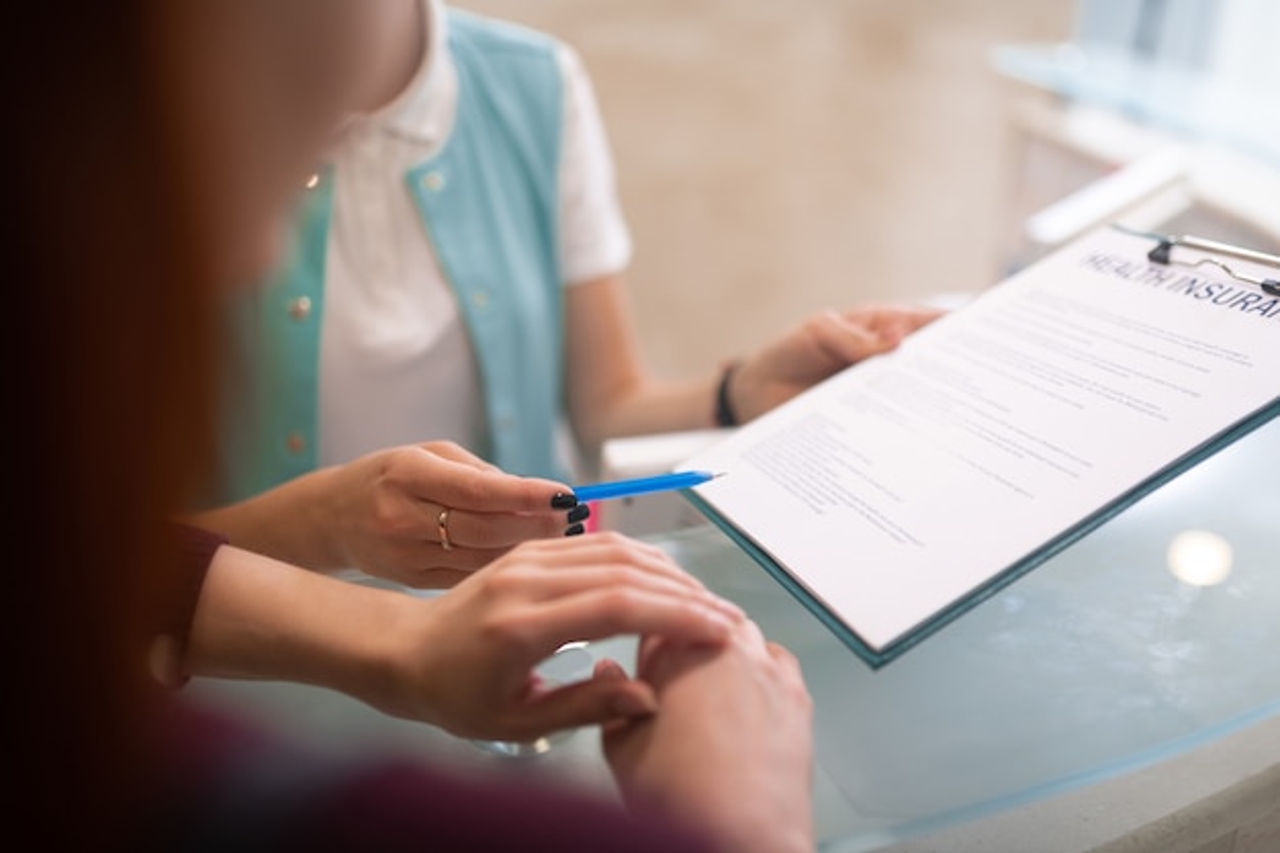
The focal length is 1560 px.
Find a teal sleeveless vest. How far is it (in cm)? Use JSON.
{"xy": [475, 260], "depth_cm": 114.4}
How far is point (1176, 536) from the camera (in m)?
0.773
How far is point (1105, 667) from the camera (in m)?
0.693
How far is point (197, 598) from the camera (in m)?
0.692
